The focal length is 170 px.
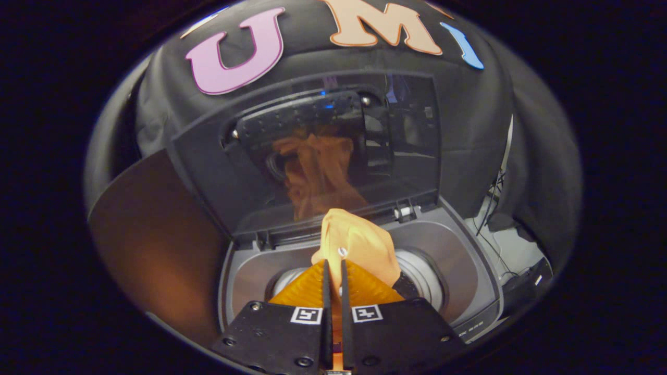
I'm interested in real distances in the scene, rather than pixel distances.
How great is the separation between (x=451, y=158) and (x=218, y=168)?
59.2 cm

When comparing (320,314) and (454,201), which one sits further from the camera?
(454,201)

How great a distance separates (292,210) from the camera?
234 mm

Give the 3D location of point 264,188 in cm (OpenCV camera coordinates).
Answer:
(-9.2, -0.8, 20.6)

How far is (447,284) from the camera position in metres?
0.181

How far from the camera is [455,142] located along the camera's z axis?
41.5 cm

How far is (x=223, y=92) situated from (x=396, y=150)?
41.0 cm

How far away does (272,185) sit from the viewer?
20.5cm

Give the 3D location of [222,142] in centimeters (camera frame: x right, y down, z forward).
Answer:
(-13.1, -6.8, 15.7)

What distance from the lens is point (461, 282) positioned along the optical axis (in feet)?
0.503

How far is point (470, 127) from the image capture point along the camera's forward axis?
381 mm

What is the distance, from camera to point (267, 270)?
0.221 meters

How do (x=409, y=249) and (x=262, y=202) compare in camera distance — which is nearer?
(x=262, y=202)

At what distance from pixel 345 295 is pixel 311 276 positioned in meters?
0.034

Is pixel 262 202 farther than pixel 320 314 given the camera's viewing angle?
Yes

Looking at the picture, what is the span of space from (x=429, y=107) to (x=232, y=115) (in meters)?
0.228

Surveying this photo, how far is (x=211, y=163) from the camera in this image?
0.170 m

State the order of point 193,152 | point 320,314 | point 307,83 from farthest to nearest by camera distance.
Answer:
point 193,152 → point 307,83 → point 320,314

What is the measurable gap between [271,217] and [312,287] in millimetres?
166

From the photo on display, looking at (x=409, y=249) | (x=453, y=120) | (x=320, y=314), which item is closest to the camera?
(x=320, y=314)

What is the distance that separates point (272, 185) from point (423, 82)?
0.792 ft

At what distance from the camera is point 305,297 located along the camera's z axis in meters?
0.081

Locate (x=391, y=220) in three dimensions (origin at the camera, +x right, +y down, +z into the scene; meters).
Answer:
(0.084, 0.046, 0.250)
